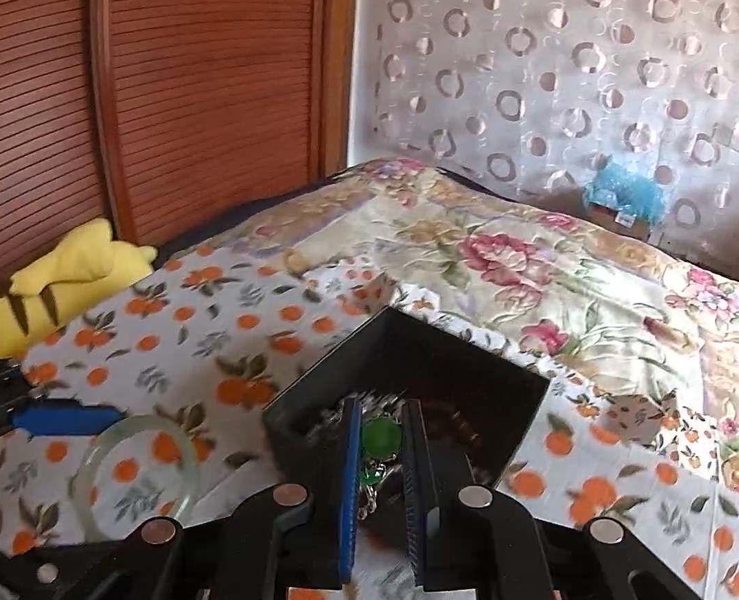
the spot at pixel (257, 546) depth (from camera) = 6.3 centimeters
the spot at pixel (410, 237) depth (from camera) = 112.8 centimeters
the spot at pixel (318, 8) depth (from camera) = 105.9 centimeters
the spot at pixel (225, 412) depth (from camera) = 29.1 centimeters
